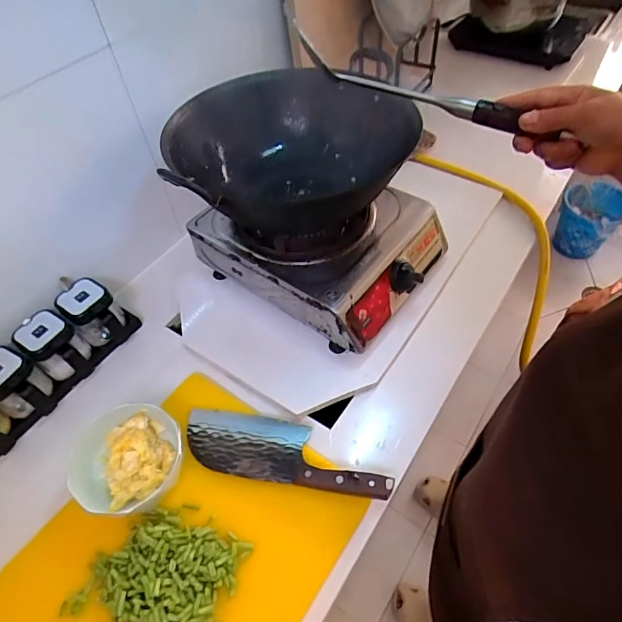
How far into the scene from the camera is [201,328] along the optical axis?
30.09 inches

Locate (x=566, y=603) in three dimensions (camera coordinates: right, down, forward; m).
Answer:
(0.128, 0.147, 0.223)

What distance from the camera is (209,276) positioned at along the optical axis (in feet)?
2.702

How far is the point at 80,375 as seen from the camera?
70.8 cm

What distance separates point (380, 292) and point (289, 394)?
0.209m

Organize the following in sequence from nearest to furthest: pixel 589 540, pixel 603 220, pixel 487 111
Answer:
pixel 589 540, pixel 487 111, pixel 603 220

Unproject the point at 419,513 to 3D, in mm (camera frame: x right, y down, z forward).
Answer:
(317, 591, 1296)

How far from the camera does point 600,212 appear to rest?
5.678ft

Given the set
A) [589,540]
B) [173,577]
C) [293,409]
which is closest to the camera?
[589,540]

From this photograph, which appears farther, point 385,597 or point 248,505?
point 385,597

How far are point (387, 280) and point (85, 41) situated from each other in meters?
0.654

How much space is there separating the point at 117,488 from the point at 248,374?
0.786 feet

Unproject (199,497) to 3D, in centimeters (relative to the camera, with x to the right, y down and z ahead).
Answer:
(-14.9, 24.7, 59.0)

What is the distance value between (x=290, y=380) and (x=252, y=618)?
0.307 metres

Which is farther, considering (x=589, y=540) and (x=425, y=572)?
(x=425, y=572)

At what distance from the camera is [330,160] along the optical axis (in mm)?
768

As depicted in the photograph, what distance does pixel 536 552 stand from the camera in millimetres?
259

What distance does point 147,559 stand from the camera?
0.535 metres

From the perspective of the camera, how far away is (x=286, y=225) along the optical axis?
60.7 cm

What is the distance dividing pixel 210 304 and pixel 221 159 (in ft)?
0.814

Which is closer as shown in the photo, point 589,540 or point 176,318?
point 589,540

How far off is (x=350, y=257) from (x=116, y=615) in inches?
21.57

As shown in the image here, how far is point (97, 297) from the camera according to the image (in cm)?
71.0
